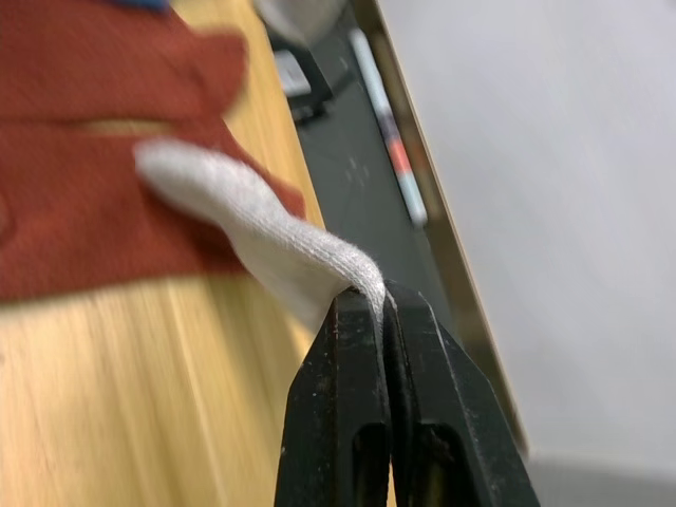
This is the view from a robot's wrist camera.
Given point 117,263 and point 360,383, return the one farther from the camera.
point 117,263

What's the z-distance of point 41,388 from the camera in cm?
17.1 cm

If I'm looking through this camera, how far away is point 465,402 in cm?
6.1 cm

